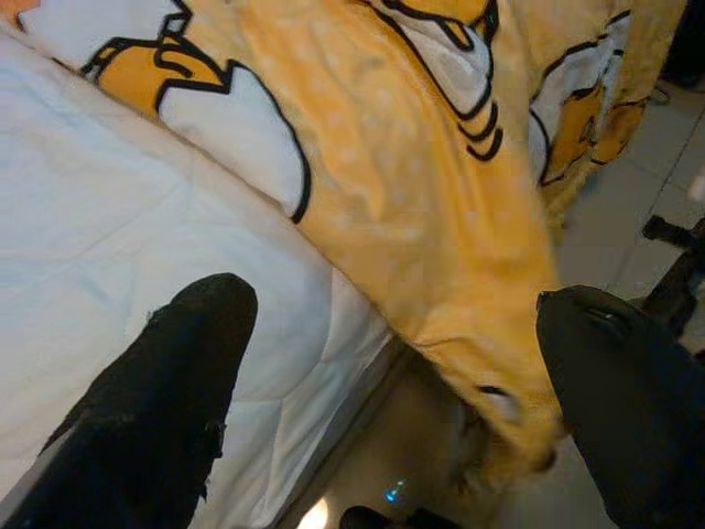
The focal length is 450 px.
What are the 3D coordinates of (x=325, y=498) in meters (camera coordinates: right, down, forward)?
(-0.054, 0.408, 0.805)

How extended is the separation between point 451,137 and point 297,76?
11.7 centimetres

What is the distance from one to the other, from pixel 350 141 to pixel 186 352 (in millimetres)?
259

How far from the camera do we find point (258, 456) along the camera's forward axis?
0.27 m

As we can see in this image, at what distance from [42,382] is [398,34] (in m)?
0.32

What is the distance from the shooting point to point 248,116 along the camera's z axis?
29.7 cm

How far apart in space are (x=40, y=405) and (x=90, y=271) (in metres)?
0.08

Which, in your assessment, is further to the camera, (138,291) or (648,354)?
(138,291)

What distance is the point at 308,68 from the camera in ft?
1.05

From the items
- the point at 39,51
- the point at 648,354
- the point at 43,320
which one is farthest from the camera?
the point at 39,51

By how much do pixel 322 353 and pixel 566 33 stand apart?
13.50 inches

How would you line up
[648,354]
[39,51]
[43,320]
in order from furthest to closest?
[39,51] → [43,320] → [648,354]

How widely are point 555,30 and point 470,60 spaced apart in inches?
4.34

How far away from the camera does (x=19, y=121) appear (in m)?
0.31

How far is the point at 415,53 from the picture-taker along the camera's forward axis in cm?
32.9

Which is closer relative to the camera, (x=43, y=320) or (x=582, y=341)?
(x=582, y=341)

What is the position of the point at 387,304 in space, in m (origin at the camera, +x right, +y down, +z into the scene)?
(0.022, 0.026, 0.324)

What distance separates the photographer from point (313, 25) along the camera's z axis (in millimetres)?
330

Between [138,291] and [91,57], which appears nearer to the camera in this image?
[138,291]

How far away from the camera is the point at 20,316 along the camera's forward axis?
25.3 centimetres

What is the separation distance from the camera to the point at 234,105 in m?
0.29

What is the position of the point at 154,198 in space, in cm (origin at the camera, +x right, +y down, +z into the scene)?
(-12.8, -4.4, 28.9)

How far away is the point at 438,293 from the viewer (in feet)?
1.15
